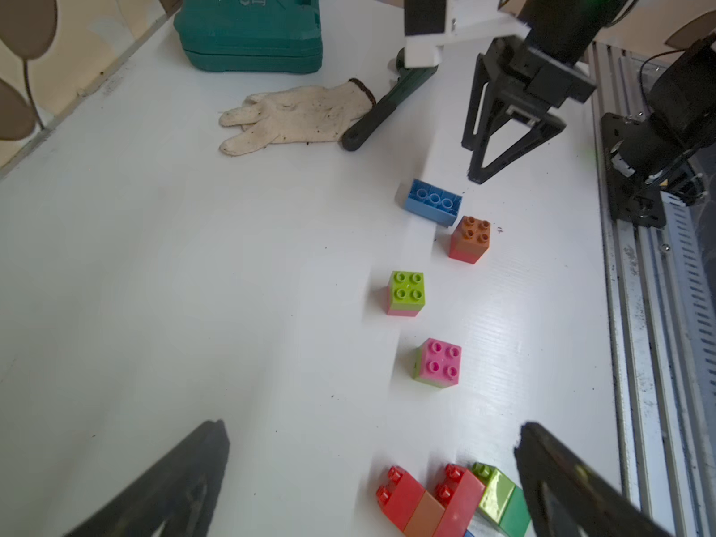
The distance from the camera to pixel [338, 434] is 270 mm.
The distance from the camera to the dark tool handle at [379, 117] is 416 mm.
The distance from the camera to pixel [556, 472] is 72 mm.
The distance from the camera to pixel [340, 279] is 329 mm.
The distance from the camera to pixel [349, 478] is 257 mm.
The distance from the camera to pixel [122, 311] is 301 mm.
